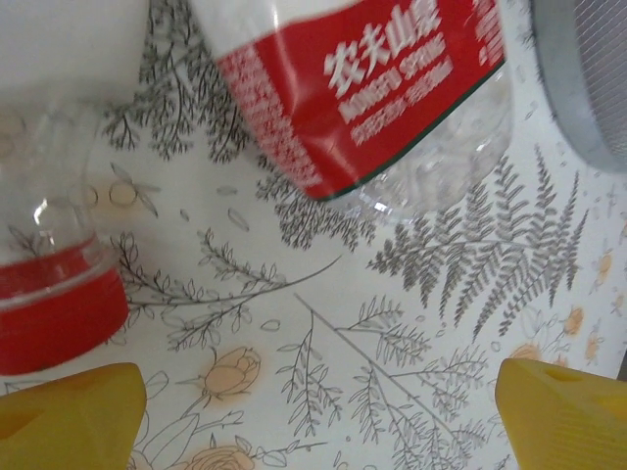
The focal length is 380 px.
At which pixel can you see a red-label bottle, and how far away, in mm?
[372, 88], 88 mm

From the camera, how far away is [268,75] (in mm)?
78

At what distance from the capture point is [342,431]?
157 mm

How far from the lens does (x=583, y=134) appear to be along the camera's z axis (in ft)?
0.623

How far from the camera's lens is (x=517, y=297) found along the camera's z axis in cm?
20.4

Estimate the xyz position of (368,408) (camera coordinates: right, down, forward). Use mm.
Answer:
(22, 74, 163)

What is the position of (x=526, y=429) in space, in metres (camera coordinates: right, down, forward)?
(0.046, 0.042, 0.082)

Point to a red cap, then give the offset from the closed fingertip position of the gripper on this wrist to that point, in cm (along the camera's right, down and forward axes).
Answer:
[55,313], offset (-5.1, -2.0, -2.1)

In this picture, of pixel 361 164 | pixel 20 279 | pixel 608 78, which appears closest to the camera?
pixel 20 279

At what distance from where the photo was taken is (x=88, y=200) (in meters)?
0.098

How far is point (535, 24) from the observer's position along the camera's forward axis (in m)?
0.172

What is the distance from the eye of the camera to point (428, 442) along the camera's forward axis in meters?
0.188

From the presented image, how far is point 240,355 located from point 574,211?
20.2 cm

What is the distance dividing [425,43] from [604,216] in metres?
0.212

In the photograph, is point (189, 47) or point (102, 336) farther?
point (189, 47)

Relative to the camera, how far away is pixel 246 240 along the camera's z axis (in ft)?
0.399

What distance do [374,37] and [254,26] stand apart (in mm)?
28

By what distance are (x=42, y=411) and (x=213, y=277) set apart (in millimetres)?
56

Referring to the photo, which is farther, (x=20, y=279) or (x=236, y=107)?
(x=236, y=107)
